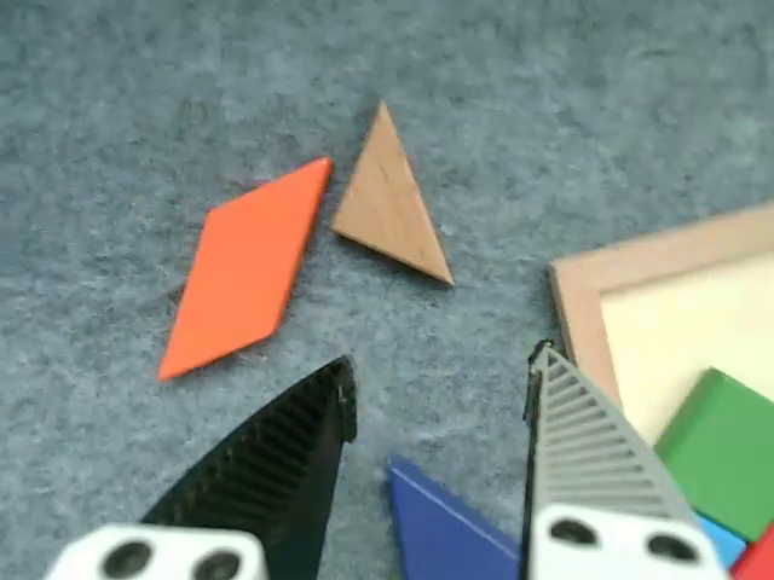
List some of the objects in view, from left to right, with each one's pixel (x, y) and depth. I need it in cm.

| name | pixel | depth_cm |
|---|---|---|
| orange parallelogram block | [247, 260] | 14.2 |
| wooden triangle block | [382, 209] | 13.9 |
| blue triangle block | [439, 537] | 15.2 |
| green block | [718, 447] | 14.5 |
| light blue block | [729, 547] | 15.0 |

